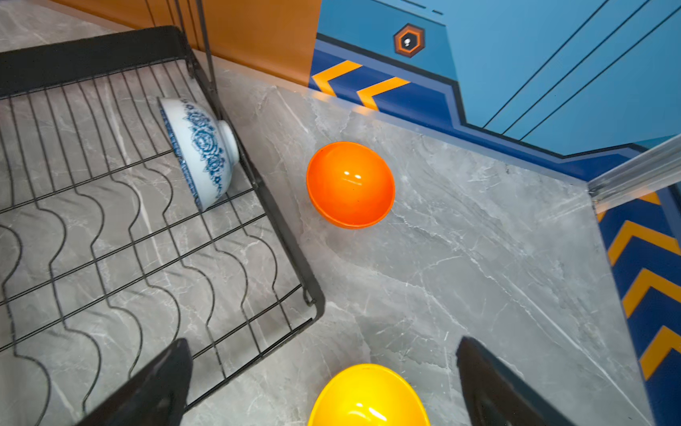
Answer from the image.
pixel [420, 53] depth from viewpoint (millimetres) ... 400
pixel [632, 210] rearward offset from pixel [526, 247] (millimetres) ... 79
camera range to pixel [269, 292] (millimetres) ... 311
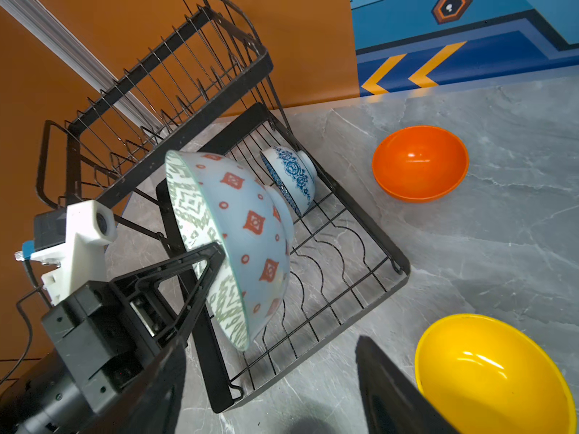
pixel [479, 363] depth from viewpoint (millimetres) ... 275
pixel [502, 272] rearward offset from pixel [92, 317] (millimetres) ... 180
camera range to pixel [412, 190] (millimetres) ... 367
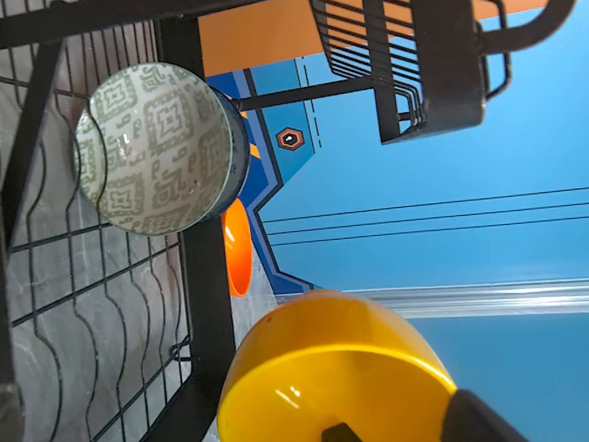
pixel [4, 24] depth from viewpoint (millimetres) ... 155
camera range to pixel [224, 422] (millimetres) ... 217
